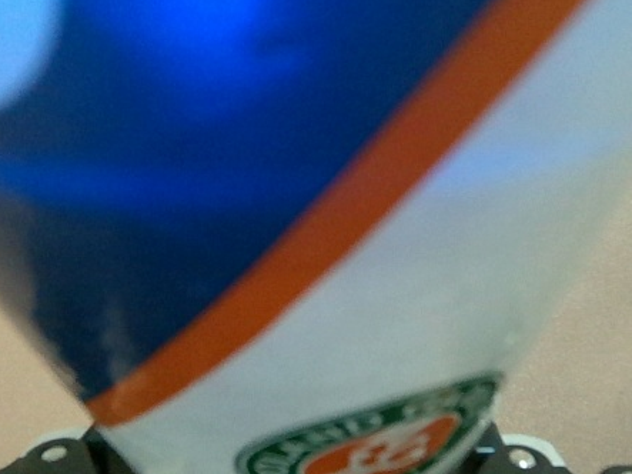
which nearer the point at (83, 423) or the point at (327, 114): the point at (327, 114)
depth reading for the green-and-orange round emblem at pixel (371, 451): 12 centimeters
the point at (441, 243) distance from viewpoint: 13 centimeters
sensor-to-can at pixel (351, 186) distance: 13 centimeters
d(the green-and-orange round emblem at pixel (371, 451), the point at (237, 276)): 5 centimeters
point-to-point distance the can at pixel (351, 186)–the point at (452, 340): 5 centimeters
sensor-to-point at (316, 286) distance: 13 centimeters
